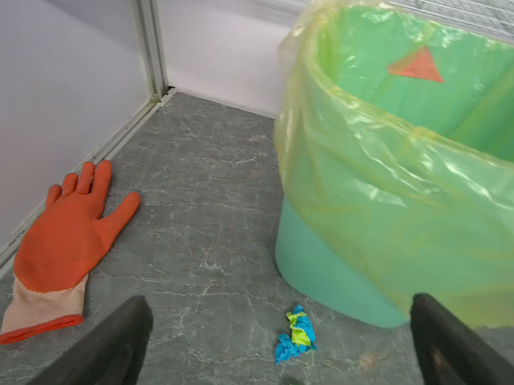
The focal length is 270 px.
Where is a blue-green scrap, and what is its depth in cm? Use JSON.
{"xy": [294, 333], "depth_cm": 29.4}
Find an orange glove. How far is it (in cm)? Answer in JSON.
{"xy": [68, 239], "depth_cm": 31.7}
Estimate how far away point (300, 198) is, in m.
0.217
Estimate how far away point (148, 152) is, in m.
0.453
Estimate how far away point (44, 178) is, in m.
0.396
